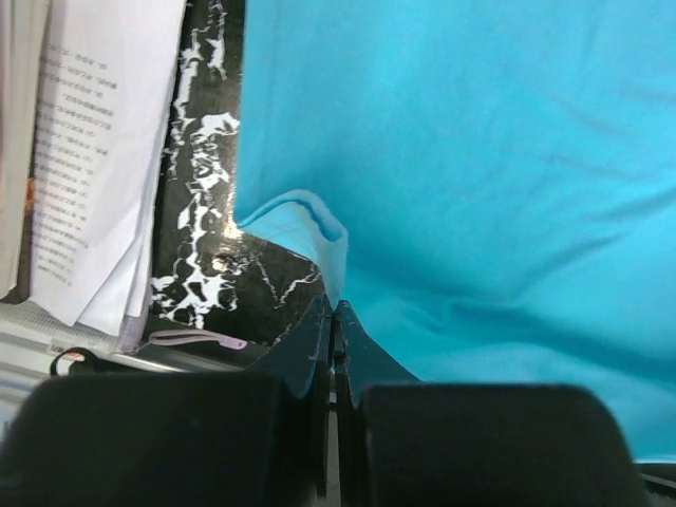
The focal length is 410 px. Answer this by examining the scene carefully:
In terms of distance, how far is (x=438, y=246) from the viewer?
27.5cm

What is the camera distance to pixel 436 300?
0.287 m

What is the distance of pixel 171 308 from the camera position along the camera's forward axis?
30.4cm

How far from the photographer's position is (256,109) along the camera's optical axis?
24.7 cm

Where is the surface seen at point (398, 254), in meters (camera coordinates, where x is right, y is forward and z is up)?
(0.040, 0.278, 0.002)

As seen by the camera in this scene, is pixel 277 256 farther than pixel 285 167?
Yes

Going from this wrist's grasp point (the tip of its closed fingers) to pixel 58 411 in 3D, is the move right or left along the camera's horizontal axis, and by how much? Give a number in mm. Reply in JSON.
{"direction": "left", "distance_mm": 20}

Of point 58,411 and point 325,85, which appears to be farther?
point 325,85

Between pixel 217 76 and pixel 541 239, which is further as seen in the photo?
pixel 541 239

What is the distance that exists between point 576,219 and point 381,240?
0.126 metres

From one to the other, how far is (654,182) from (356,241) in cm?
18.9

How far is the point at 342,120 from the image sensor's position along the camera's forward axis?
248mm

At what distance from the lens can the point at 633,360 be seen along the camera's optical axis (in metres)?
0.291

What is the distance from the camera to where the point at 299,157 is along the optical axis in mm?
257

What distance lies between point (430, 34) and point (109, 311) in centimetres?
27.4

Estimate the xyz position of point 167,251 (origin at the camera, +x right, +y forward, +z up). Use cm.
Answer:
(-12.0, 28.6, 0.4)

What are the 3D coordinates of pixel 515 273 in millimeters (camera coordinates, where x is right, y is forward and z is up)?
(119, 277, -11)

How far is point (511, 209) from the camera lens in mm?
264

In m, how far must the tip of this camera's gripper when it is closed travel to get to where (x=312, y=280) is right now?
0.144

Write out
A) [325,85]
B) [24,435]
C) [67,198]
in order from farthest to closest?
1. [67,198]
2. [325,85]
3. [24,435]

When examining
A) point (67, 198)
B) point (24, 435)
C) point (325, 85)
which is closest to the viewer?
point (24, 435)

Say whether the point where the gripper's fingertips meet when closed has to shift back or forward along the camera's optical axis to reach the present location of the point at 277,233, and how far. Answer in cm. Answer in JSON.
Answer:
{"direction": "forward", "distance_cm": 11.3}

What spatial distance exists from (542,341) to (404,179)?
0.502 ft

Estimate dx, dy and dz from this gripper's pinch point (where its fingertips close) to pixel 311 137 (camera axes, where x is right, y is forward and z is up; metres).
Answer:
(-0.016, 0.103, 0.093)

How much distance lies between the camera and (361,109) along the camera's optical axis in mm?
246

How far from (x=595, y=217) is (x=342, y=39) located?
0.192m

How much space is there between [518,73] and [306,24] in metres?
0.124
